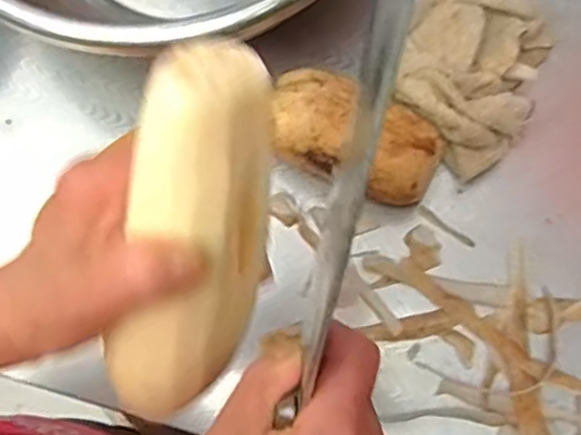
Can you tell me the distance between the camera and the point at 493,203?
1.800 ft

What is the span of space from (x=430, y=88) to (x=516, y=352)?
0.673 feet

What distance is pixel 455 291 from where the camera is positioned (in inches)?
20.77

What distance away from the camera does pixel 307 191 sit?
557 millimetres

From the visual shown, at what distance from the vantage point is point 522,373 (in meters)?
0.514

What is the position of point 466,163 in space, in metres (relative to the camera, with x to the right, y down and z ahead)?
(0.135, -0.040, 0.538)

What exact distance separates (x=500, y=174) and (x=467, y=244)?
0.064 meters

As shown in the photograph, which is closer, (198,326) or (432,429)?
(198,326)

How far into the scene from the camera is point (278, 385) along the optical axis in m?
0.289

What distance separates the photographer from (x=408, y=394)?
52.1 centimetres

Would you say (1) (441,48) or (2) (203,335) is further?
(1) (441,48)

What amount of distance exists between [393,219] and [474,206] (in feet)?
0.208

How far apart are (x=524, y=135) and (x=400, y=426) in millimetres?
245

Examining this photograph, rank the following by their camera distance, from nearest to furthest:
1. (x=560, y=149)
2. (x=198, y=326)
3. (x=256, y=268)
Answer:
1. (x=198, y=326)
2. (x=256, y=268)
3. (x=560, y=149)

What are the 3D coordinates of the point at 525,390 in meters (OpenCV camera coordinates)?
(0.171, 0.126, 0.505)

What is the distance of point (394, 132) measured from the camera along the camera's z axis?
1.640 ft

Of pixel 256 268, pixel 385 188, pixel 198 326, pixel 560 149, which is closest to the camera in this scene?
pixel 198 326

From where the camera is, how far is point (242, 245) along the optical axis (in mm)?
303

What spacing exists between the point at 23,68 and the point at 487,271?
0.419 metres

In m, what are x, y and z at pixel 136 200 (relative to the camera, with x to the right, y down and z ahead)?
(-0.057, -0.006, 0.273)

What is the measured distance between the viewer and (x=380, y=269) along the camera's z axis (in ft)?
1.753

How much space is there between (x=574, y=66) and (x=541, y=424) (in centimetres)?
28.7
